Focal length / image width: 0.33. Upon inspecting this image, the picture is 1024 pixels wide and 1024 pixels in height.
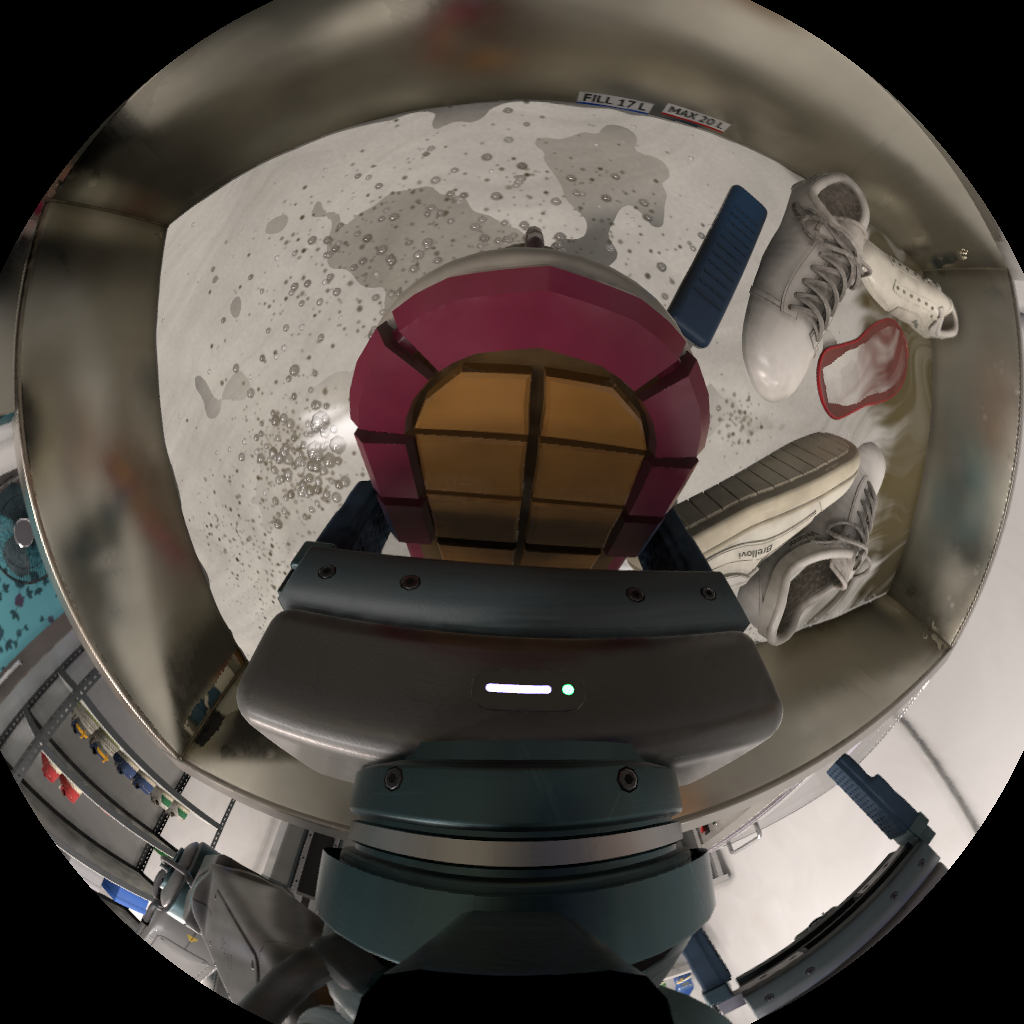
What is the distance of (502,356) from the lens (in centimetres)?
6.7

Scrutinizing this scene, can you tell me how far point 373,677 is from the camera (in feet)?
0.164

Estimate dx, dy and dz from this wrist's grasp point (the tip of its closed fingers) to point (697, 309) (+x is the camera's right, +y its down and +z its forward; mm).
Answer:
(126, -124, 19)

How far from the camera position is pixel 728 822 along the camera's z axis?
456 mm

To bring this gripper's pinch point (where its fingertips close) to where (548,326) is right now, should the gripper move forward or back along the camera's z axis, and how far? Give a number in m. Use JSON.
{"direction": "back", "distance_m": 0.106}

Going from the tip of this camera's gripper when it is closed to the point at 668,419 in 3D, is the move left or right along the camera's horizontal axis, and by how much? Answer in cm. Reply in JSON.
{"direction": "right", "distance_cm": 3.5}

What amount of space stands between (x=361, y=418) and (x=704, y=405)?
0.083m

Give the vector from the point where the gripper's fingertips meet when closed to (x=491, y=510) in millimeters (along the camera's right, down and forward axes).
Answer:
(-8, 16, -61)

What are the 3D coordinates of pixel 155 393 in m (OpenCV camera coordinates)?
(-0.349, -0.116, 0.186)

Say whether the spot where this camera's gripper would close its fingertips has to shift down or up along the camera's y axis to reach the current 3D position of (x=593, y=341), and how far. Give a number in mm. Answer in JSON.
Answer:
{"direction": "up", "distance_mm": 17}

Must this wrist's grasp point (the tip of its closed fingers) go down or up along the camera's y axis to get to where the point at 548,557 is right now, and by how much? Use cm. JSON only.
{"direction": "down", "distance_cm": 3.3}

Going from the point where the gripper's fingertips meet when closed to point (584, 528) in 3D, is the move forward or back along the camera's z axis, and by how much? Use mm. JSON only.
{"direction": "back", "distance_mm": 55}

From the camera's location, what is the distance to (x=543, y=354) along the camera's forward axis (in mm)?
66

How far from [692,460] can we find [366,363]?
0.287ft

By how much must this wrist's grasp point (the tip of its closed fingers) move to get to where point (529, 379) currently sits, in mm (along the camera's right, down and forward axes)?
(2, -11, -96)

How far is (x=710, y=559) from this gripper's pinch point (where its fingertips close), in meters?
0.164

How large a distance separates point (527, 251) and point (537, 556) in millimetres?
97

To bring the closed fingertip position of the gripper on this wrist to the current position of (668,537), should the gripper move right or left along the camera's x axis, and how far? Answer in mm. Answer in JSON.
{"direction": "right", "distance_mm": 55}

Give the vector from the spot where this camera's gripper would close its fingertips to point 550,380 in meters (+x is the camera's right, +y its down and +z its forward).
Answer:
(0.006, -0.011, -0.097)

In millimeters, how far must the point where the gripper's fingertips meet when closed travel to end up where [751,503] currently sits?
175
